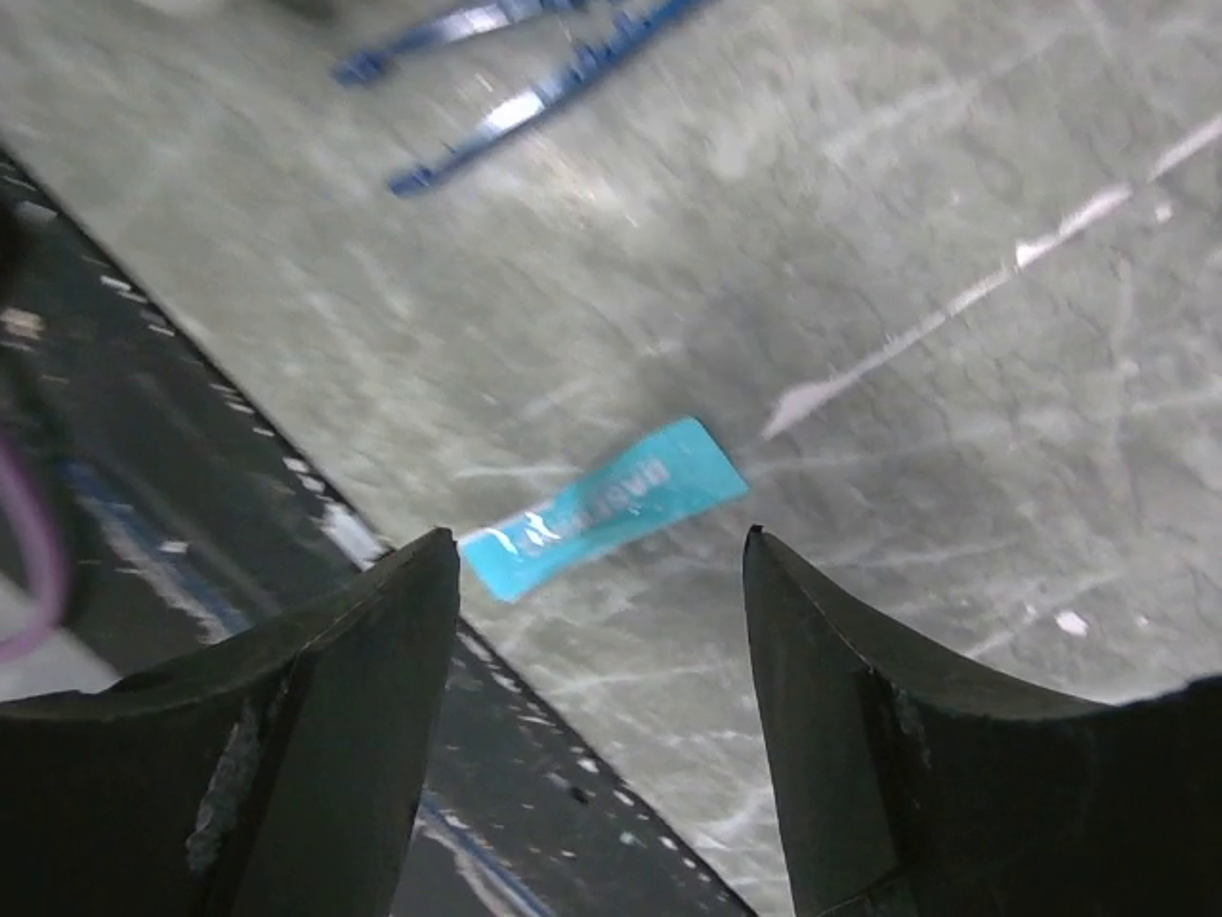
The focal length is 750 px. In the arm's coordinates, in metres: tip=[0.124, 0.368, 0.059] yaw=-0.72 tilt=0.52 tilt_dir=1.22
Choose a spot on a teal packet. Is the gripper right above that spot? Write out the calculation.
Teal packet: pixel (602, 509)
Going straight down, the gripper lands at: (638, 468)
Error right in the picture ≈ -0.010 m
Error up in the picture ≈ -0.013 m
Picture right, in the arm's axes = (cos(yaw), sin(yaw)) = (cos(-0.72), sin(-0.72)) = (0.752, -0.659)
Picture up, in the arm's axes = (-sin(yaw), cos(yaw)) = (0.659, 0.752)
Move = error right × picture right + error up × picture up = -0.010 × (0.752, -0.659) + (-0.013) × (0.659, 0.752) = (-0.016, -0.003) m
New position = tip + move = (0.124, 0.368) + (-0.016, -0.003) = (0.108, 0.365) m
Distance to move = √((-0.016)² + (-0.003)²) = 0.016 m
Lined up (within 0.02 m)? 0.016 < 0.02, so yes
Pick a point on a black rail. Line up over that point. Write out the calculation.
Black rail: pixel (172, 478)
Going straight down, the gripper lands at: (638, 468)
Error right in the picture ≈ -0.136 m
Error up in the picture ≈ -0.014 m
Picture right, in the arm's axes = (cos(yaw), sin(yaw)) = (cos(-0.72), sin(-0.72)) = (0.752, -0.659)
Picture up, in the arm's axes = (-sin(yaw), cos(yaw)) = (0.659, 0.752)
Move = error right × picture right + error up × picture up = -0.136 × (0.752, -0.659) + (-0.014) × (0.659, 0.752) = (-0.111, 0.079) m
New position = tip + move = (0.124, 0.368) + (-0.111, 0.079) = (0.013, 0.447) m
Distance to move = √((-0.111)² + 0.079²) = 0.136 m
Already lined up (within 0.02 m)? 0.136 ≥ 0.02, so no
